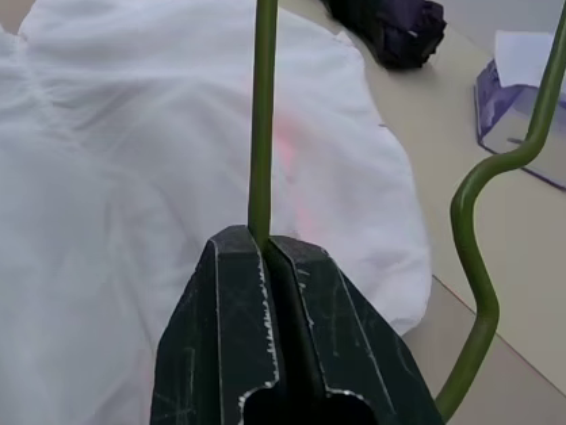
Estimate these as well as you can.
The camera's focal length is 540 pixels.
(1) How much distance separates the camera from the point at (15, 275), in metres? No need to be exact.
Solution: Its depth is about 0.21 metres.
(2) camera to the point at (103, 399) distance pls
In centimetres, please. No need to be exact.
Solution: I'd estimate 19 centimetres.
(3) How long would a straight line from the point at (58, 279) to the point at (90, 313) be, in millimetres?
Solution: I'd say 20 millimetres.
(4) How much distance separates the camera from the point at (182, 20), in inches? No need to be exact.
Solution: 14 inches.
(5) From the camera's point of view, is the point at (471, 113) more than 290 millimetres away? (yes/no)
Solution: yes
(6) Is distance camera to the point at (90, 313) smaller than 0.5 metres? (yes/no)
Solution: yes
